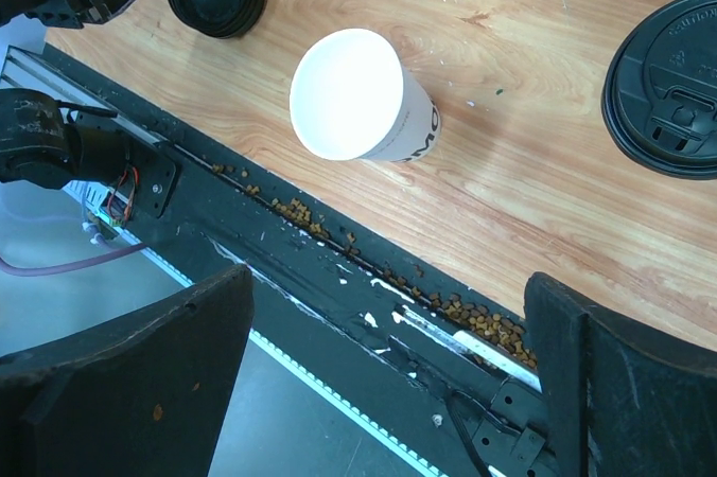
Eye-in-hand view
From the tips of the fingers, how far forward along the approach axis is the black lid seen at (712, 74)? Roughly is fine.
Approximately 11 cm.
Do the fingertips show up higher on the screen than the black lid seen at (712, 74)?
No.
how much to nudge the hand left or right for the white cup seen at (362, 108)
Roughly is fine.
About 2 cm left.
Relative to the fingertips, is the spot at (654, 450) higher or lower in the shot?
The spot at (654, 450) is lower in the shot.
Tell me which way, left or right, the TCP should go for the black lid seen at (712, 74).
Right, no doubt.
